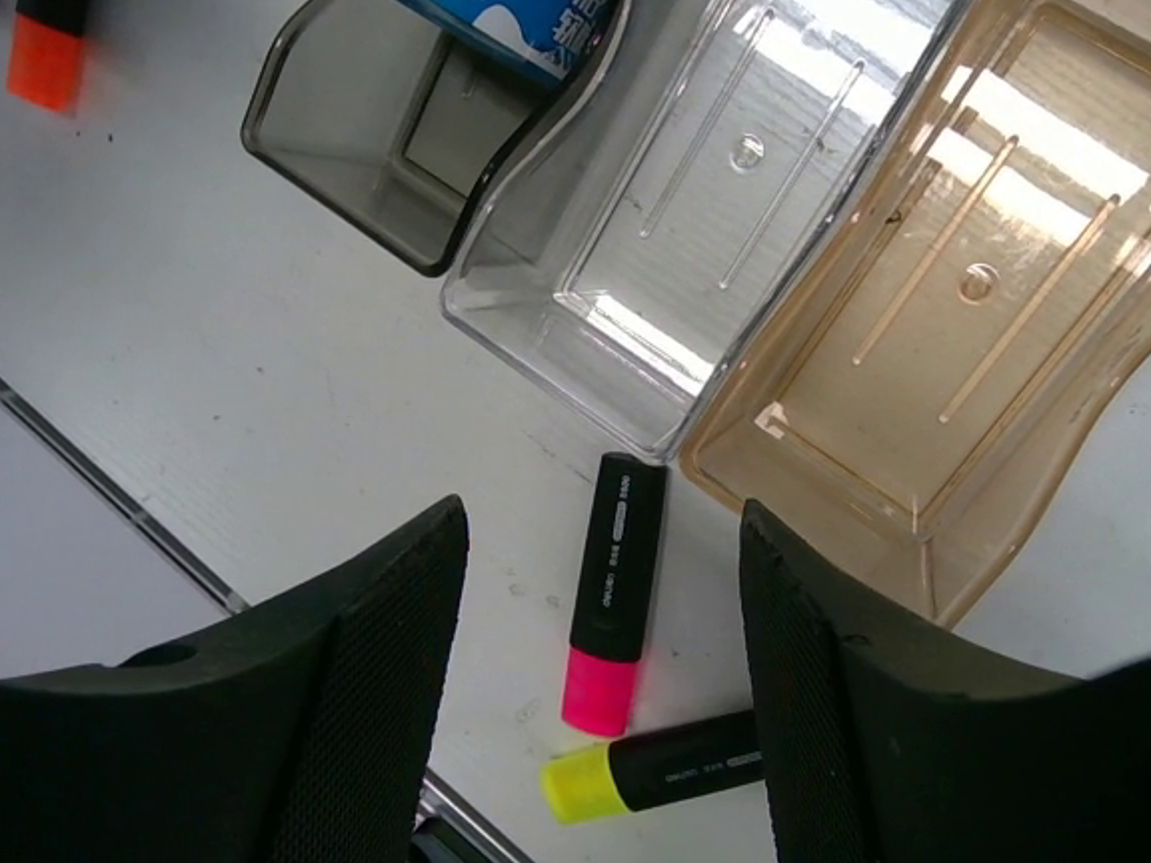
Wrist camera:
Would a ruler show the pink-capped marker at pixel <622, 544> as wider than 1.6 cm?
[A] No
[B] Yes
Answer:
[B] Yes
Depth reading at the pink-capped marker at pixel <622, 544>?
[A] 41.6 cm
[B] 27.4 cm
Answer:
[B] 27.4 cm
